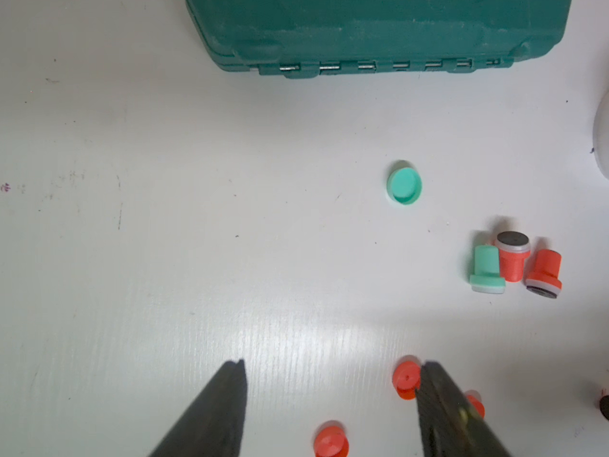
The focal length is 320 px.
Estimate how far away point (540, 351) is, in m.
0.30
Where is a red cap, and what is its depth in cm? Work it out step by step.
Position in the image: (406, 378)
Opposite edges: (406, 361), (406, 399)
Apparent size = 399 − 361 = 38 px
True size ≈ 3.0 cm
Distance = focal length × true size ÷ apparent size = 320 × 3.0 ÷ 38 = 25.3 cm
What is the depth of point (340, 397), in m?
0.25
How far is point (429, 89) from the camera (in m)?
0.25
